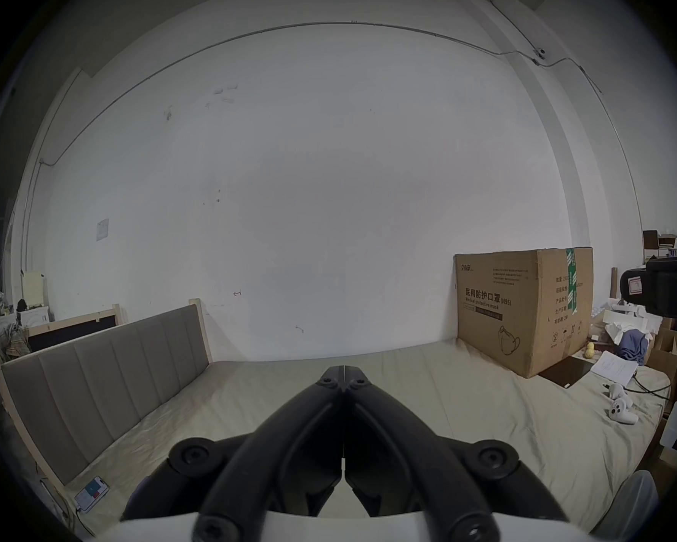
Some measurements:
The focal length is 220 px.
Say the depth of the spot at <261, 287>.
1133 millimeters
Taking 500 millimeters as the threshold, is the spot at <296, 324> beyond it from the camera? Answer yes or no.
yes
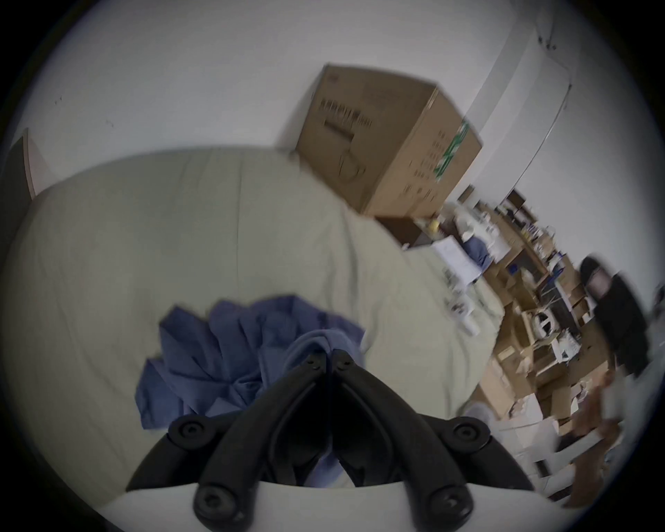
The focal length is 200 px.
Say the depth of the spot at <402, 377>.
303 millimeters
Taking 1000 millimeters as the threshold, is the spot at <339, 108> beyond it from the camera? Answer yes or no.
no
